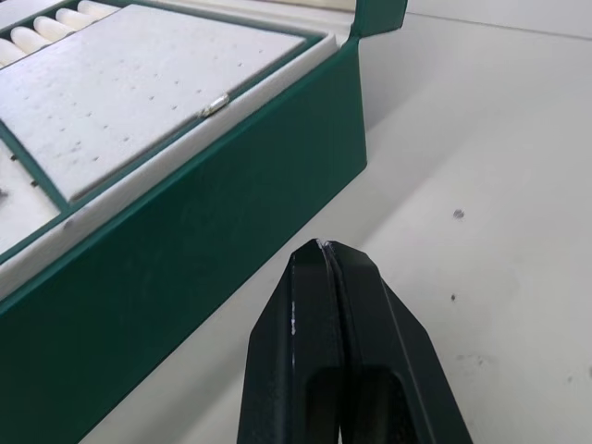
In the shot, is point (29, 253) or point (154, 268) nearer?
point (29, 253)

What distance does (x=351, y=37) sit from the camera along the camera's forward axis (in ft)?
0.41

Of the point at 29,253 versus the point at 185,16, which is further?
the point at 185,16

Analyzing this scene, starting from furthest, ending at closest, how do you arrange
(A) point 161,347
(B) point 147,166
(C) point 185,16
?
(C) point 185,16
(A) point 161,347
(B) point 147,166

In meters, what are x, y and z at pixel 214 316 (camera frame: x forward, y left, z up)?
(0.132, 0.029, -0.035)

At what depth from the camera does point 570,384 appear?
9.7cm

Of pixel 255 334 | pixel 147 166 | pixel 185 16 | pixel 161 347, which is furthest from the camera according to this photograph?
pixel 185 16

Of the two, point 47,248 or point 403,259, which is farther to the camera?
point 403,259

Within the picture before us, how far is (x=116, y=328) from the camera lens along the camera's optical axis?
106 mm

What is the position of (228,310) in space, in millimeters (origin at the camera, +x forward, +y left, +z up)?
(133, 24, -32)

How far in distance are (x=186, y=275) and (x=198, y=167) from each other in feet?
0.12

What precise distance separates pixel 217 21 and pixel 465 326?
0.495 ft

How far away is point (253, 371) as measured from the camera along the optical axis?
0.204 feet

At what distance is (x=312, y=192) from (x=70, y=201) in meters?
0.08

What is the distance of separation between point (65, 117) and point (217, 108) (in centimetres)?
6.0

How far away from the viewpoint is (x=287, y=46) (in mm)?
124

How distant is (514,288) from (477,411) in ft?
0.14

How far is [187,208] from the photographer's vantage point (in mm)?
105

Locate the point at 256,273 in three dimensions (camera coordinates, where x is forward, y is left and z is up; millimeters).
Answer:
(141, 15, -20)

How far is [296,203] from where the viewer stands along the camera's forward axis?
0.14m

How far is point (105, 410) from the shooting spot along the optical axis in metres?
0.12

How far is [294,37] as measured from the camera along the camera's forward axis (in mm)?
127

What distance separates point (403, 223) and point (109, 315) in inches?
4.20
